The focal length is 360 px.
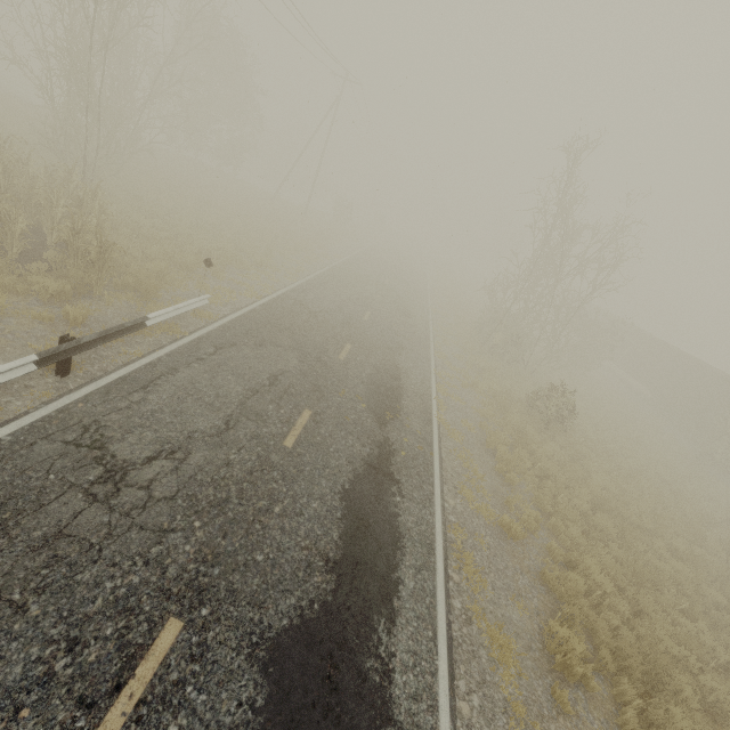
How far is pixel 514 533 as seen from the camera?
343 inches

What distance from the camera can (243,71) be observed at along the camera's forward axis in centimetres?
2959

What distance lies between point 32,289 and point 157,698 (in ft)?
27.9

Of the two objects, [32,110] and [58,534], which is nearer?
[58,534]

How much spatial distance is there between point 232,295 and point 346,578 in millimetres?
10262

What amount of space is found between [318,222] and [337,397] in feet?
104

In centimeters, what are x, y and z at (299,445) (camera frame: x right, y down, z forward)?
(-139, 170, 771)

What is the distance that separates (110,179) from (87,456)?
17320mm

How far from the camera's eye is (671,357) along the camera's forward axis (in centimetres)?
3006

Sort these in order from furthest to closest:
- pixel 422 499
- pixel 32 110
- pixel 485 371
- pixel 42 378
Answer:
pixel 32 110, pixel 485 371, pixel 422 499, pixel 42 378

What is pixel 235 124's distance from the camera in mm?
32688

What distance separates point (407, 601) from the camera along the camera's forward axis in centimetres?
589

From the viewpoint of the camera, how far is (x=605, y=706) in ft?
20.2

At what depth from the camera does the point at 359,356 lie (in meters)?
13.1

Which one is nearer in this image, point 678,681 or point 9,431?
point 9,431

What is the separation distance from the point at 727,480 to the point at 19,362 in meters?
32.1

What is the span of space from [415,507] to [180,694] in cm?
509

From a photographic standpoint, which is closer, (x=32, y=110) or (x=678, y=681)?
(x=678, y=681)

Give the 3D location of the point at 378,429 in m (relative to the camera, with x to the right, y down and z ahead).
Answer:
(0.35, 1.70, 9.66)

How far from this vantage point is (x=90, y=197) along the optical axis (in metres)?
11.9

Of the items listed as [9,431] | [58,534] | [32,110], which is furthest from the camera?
[32,110]
